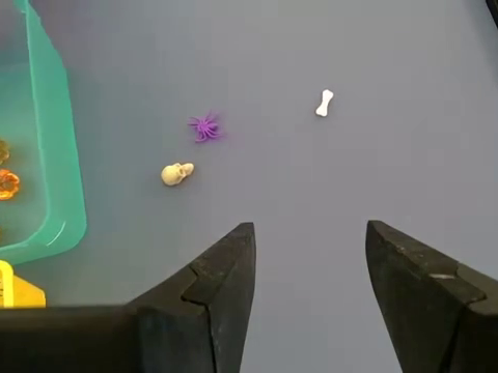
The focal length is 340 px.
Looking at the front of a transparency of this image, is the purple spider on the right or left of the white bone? Left
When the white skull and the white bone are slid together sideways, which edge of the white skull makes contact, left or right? Right
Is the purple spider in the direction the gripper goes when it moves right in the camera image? No
